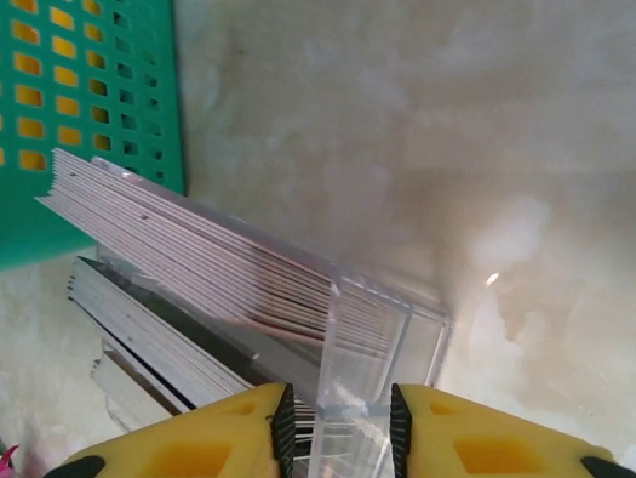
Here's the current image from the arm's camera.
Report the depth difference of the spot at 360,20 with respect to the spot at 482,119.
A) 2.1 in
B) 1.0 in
B
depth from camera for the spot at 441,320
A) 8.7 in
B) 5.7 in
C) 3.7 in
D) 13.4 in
B
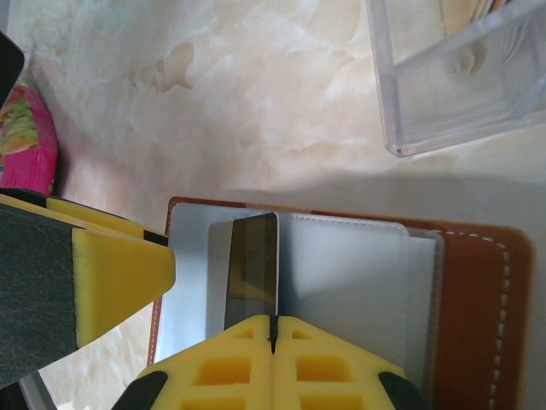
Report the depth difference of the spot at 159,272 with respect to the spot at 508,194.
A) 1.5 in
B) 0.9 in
A
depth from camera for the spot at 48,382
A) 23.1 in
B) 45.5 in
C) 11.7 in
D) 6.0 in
C
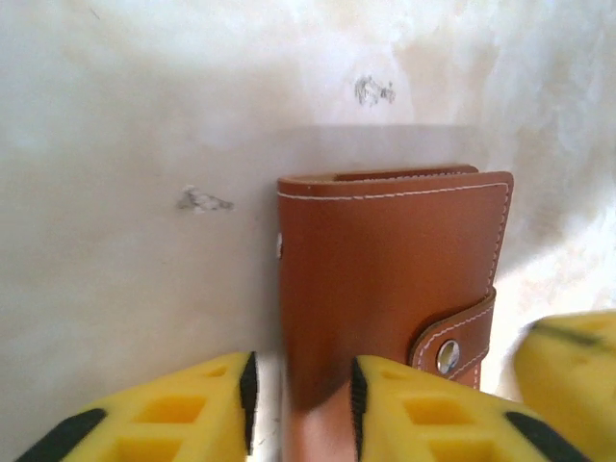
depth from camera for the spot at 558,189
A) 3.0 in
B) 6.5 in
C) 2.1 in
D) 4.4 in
B
